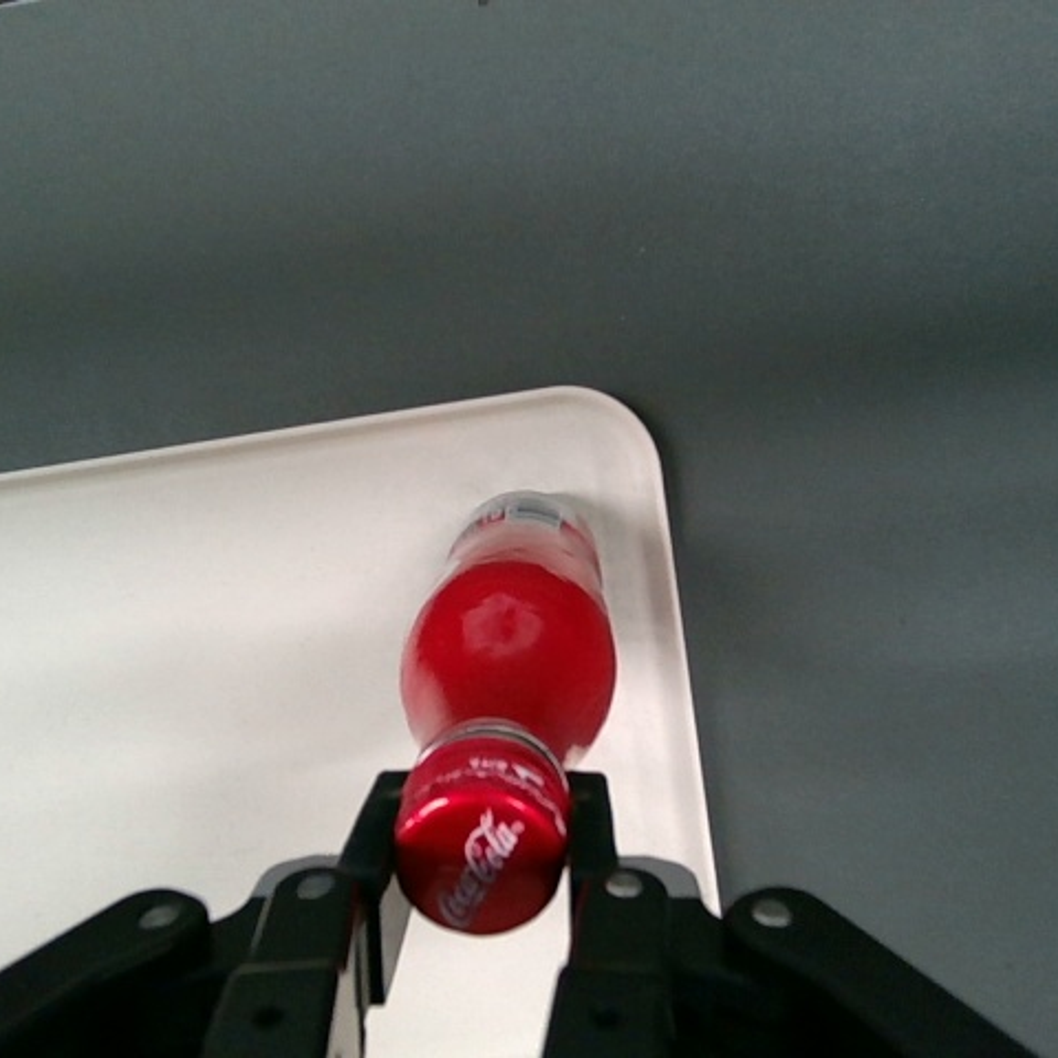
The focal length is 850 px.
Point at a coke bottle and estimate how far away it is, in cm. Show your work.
Pixel: (510, 649)
Edge pixels: (401, 683), (592, 738)
Size in pixels = √((592 - 401)² + (738 - 683)²) = 199 px
True size ≈ 4.2 cm
Distance from the camera = focal length · true size / size in pixels = 850 · 4.2 / 199 = 17.9 cm
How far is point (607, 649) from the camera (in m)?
0.190
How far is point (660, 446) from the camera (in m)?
0.312
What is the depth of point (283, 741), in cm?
32.5
